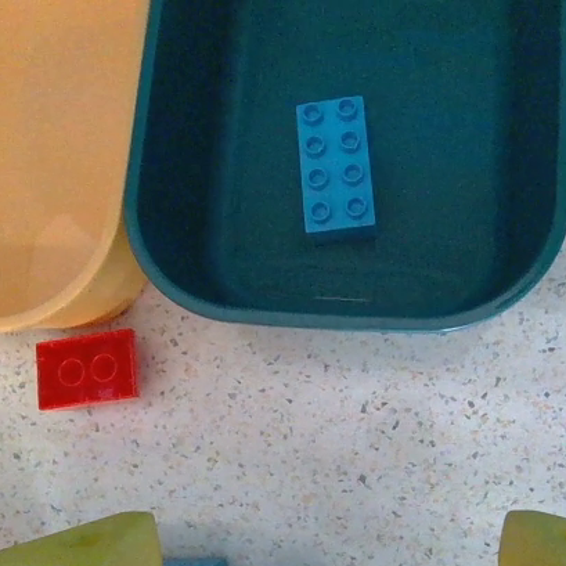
If the two-stud red brick at <87, 368> were picked up and set down at the teal tray at <471, 140>, it would have traveled across the image to the right.
To line the orange-yellow tray at <2, 140> up with the gripper, the robot's other arm would have to move it in this image to the right.
Toward the two-stud red brick at <87, 368>, the orange-yellow tray at <2, 140> must move in the image in this vertical direction: down.
For the two-stud red brick at <87, 368> versus the teal tray at <471, 140> in the camera frame, the vertical direction is down.
